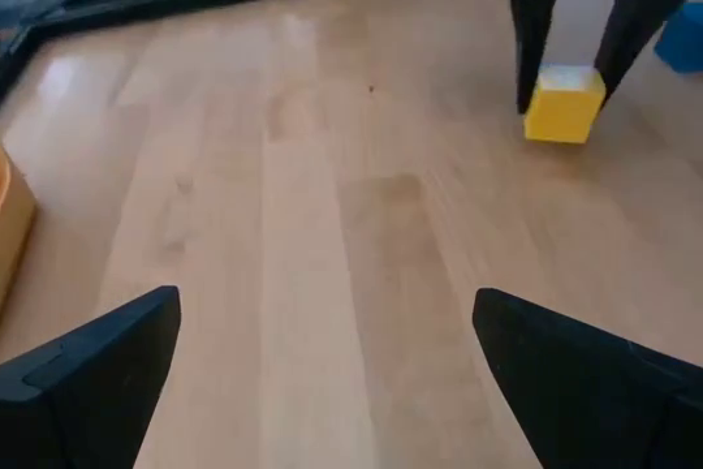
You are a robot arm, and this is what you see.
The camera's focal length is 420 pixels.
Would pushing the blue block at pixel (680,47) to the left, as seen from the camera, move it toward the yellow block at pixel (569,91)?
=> Yes.
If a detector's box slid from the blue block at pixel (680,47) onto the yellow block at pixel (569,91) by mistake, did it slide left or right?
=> Left.
